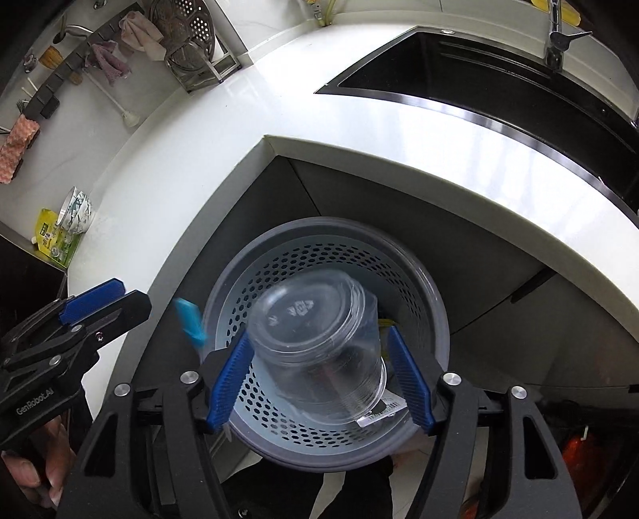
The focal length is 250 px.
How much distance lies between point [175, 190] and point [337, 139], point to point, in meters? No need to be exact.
Roughly 0.23 meters
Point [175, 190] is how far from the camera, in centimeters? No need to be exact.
Roughly 28 centimeters
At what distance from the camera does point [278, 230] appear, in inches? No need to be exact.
Roughly 11 inches
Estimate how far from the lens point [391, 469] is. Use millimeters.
Roughly 599 millimeters
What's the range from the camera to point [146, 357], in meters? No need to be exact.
Roughly 0.25 meters
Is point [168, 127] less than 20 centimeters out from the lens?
No
